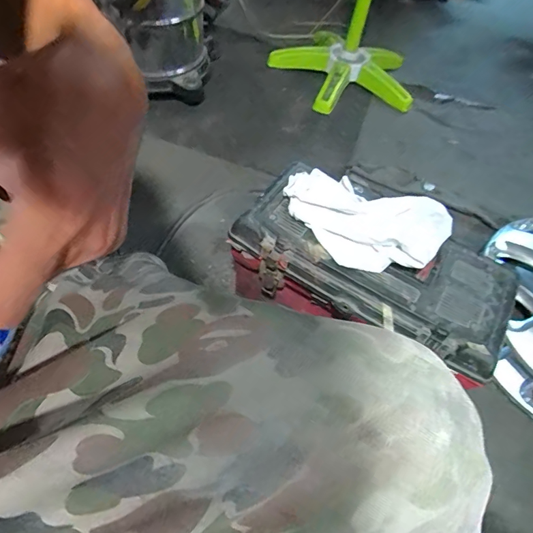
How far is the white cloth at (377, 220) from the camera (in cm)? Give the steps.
Opposite edges: (282, 192), (450, 236)
Physical size ~ 25.6 cm
Size in the image = sqrt((450 - 282)**2 + (236 - 192)**2) = 174 px
Focal length ~ 410 px
Depth = focal length * physical size / size in the image = 410 * 25.6 / 174 = 60.3 cm
